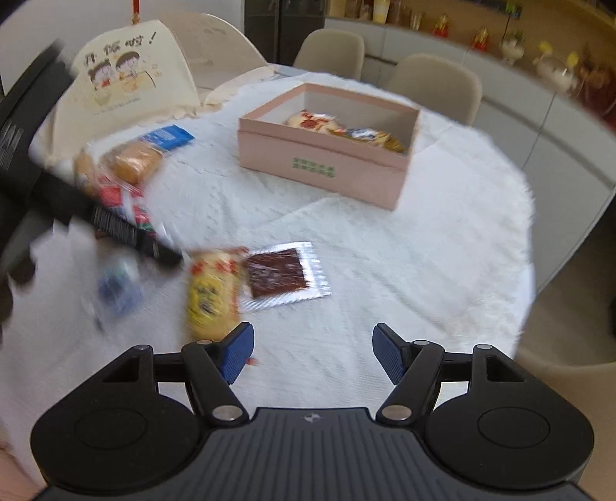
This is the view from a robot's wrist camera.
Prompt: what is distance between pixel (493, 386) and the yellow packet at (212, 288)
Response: 182 mm.

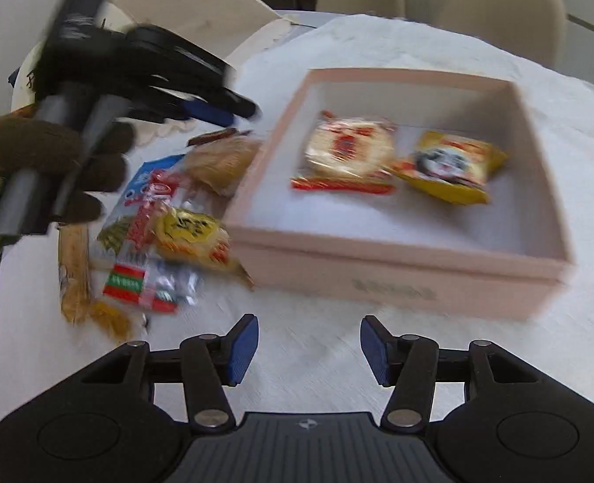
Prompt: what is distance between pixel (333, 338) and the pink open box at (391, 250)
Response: 74 mm.

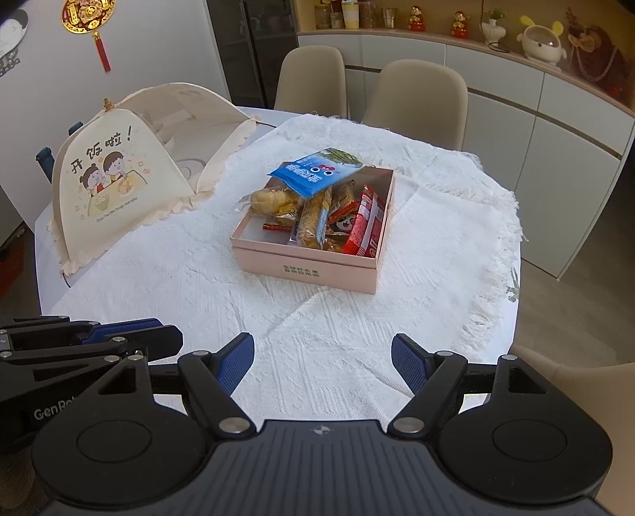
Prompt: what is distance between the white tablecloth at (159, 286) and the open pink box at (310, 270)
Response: 255 mm.

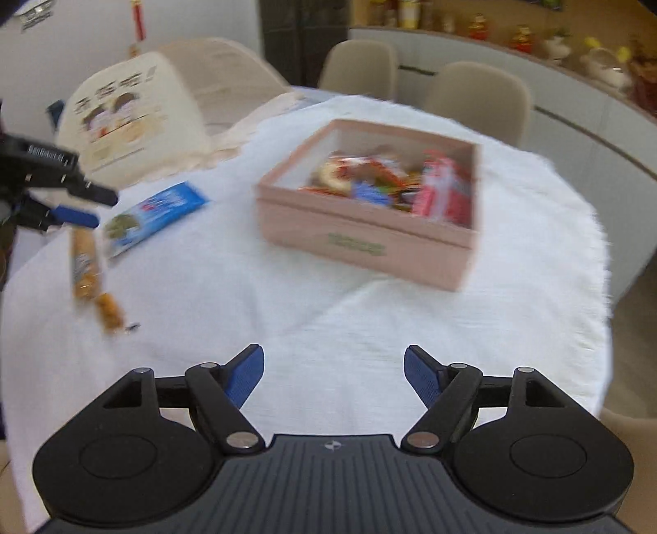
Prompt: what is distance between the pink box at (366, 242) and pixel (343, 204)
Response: 37 mm.

